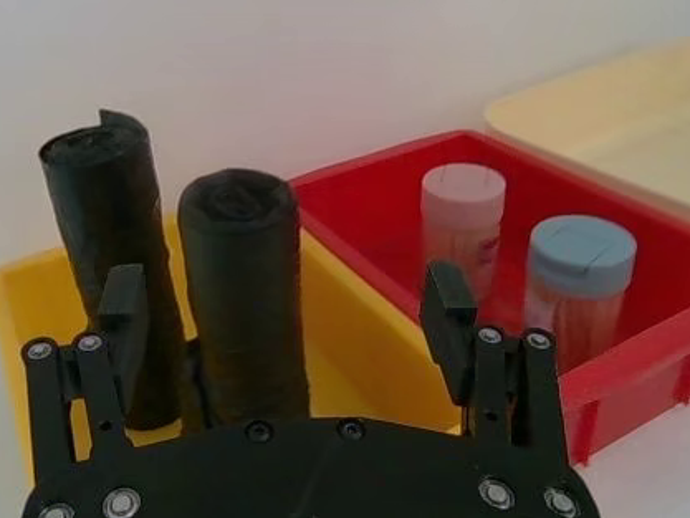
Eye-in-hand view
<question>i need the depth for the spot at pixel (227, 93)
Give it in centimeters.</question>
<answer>around 46.6 centimeters</answer>
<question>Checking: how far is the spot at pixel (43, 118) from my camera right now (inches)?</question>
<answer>around 15.3 inches</answer>
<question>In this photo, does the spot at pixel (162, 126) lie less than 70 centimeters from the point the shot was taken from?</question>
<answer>yes</answer>
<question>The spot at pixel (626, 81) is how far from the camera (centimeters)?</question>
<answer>around 66.6 centimeters</answer>
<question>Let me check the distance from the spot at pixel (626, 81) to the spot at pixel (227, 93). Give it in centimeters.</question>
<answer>around 41.9 centimeters</answer>
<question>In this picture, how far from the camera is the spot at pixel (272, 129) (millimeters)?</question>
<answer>around 503 millimeters</answer>
